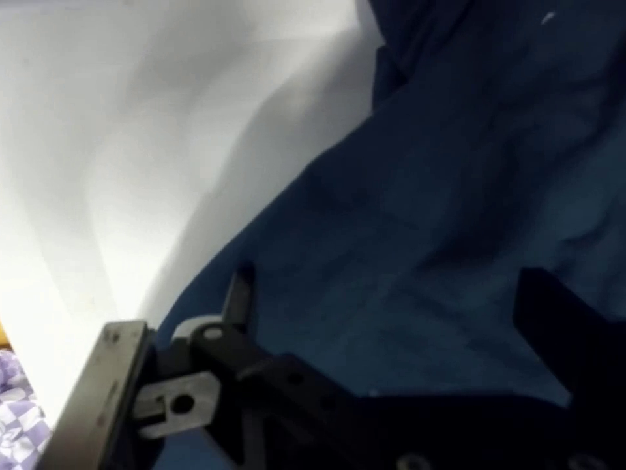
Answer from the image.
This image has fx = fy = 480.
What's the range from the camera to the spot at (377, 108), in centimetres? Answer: 16.0 centimetres
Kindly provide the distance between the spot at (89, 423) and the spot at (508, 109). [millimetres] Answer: 150 millimetres
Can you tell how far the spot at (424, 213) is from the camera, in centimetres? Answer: 16.9 centimetres
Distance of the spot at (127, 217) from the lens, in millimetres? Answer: 173 millimetres
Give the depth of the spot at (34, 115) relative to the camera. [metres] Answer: 0.148 metres
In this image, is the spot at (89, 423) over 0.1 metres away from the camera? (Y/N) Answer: N
